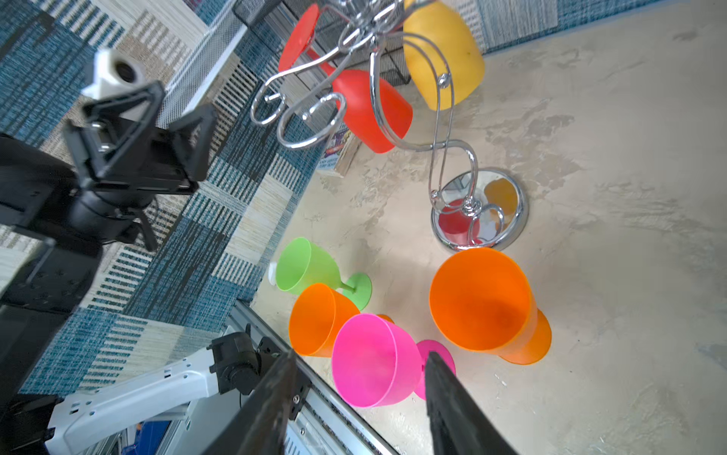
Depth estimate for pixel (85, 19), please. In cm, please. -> 50.3
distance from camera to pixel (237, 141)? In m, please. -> 0.731
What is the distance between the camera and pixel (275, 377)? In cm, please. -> 8.0
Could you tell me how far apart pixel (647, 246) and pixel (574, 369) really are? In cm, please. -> 15.4
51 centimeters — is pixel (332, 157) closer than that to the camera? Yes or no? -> No.
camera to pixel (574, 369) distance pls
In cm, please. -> 28.4
